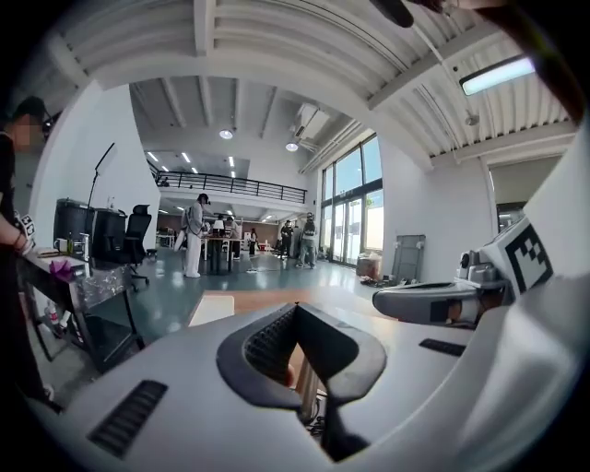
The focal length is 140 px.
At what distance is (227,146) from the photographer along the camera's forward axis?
5.583m

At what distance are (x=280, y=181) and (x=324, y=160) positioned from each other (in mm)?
2371

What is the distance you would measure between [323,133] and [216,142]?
192.84 inches

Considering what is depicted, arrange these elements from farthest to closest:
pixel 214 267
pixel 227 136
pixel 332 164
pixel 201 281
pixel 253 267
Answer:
pixel 332 164
pixel 227 136
pixel 253 267
pixel 214 267
pixel 201 281

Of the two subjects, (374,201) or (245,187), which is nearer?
(374,201)

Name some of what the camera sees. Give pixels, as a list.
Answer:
- lamp (309, 395)

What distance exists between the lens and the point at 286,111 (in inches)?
175.02

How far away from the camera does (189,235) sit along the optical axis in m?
2.186

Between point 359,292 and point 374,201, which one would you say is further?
point 374,201

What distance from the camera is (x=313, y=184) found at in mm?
6688

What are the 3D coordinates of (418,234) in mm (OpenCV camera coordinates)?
(2580, 2, 2324)

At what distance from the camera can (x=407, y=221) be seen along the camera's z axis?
2.584m

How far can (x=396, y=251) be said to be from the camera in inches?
107.78

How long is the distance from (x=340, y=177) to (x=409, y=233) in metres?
3.743

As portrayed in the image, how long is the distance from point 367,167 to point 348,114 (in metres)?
3.393

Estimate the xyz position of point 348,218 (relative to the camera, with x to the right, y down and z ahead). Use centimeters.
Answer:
(197.8, -60.3, 485.8)

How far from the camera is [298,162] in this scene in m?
6.898

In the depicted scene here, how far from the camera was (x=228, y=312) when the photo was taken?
0.465 meters
